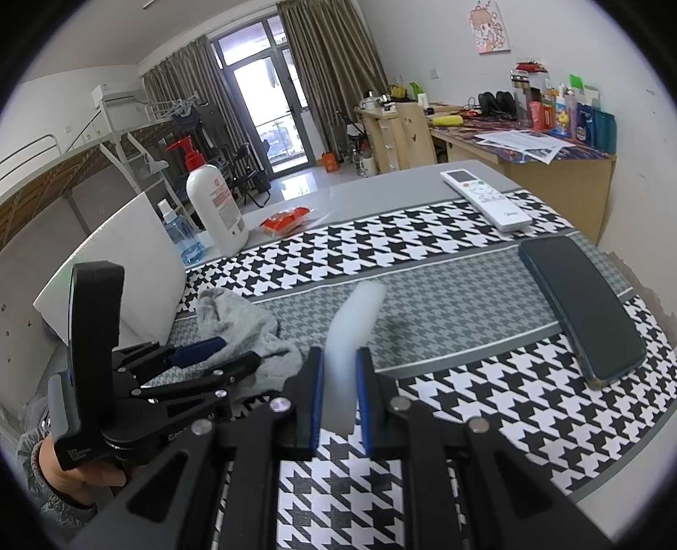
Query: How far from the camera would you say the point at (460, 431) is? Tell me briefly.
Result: It's roughly 6.5cm from the lens.
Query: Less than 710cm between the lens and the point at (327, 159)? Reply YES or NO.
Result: YES
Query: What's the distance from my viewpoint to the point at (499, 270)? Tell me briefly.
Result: I'd say 20.9cm.
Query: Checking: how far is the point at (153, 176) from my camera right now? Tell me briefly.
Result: 165.5cm from the camera.
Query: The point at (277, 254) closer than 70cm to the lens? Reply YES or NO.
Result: YES
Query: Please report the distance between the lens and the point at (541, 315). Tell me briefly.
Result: It's roughly 16.1cm from the lens.
